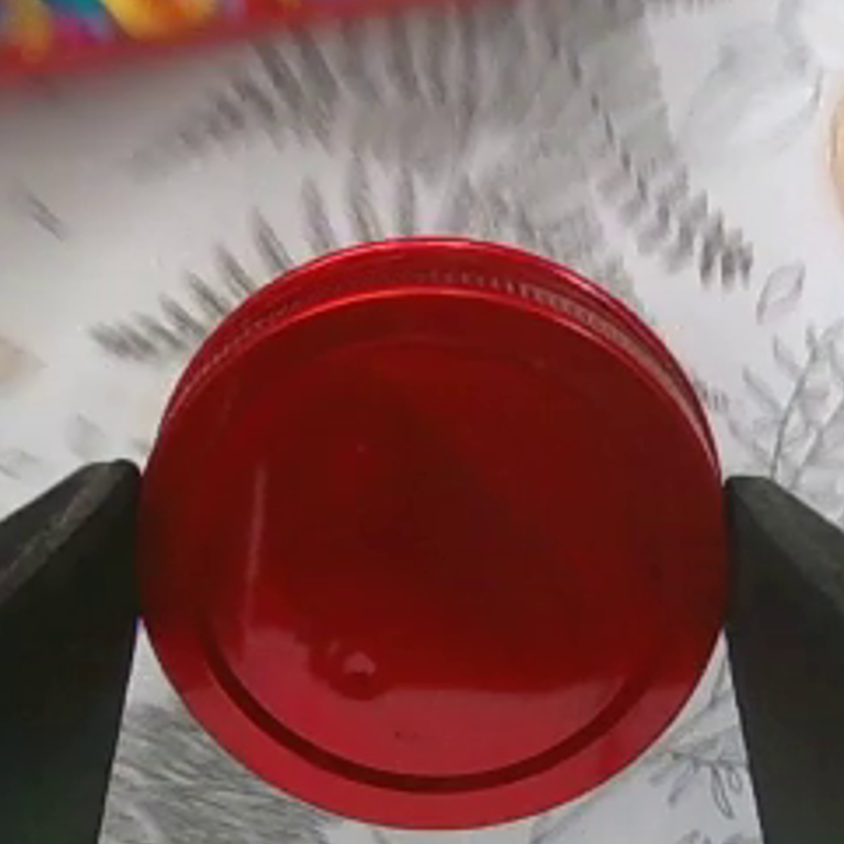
required jaw opening for the red lid at (436, 520) - 60mm
range to the red lid at (436, 520) - 141mm
